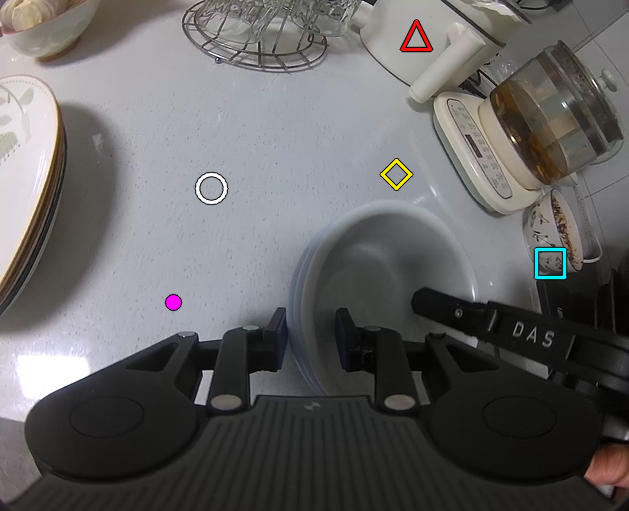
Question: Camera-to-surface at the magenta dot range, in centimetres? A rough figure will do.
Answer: Looks like 16 centimetres.

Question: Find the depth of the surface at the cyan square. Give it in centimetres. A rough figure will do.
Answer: Approximately 30 centimetres.

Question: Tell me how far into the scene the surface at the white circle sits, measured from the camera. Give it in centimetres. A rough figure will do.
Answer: Roughly 19 centimetres from the viewpoint.

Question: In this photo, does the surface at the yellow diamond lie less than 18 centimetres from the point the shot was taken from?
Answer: No.

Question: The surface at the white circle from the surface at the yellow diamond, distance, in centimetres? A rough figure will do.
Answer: ~17 centimetres

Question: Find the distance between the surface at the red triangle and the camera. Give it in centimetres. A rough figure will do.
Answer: I'd say 26 centimetres.

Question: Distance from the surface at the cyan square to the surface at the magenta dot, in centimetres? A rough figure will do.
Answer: It comes to 42 centimetres.

